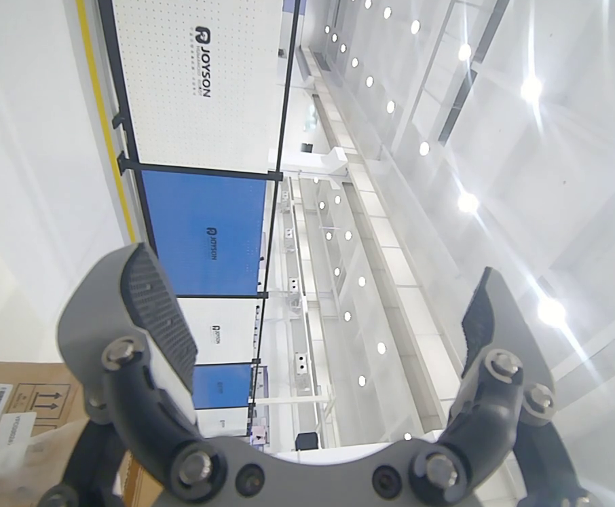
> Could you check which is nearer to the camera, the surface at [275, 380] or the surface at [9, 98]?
The surface at [9, 98].
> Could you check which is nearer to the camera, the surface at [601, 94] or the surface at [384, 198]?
The surface at [601, 94].
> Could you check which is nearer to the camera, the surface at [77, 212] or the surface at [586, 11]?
The surface at [77, 212].
